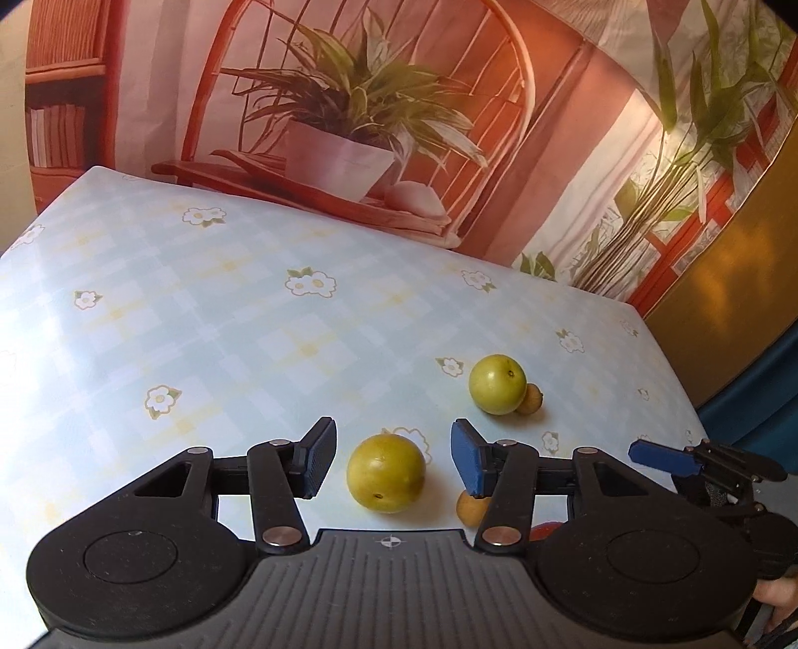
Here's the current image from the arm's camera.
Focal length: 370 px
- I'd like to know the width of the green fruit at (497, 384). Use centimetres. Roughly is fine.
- Around 5 centimetres
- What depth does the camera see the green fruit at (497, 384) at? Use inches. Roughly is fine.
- Around 11 inches
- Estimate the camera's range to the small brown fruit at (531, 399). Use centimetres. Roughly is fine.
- Around 29 centimetres
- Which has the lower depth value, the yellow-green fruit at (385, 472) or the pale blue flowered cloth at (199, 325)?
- The yellow-green fruit
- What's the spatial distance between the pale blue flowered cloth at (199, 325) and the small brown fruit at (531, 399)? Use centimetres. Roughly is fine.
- Around 27 centimetres
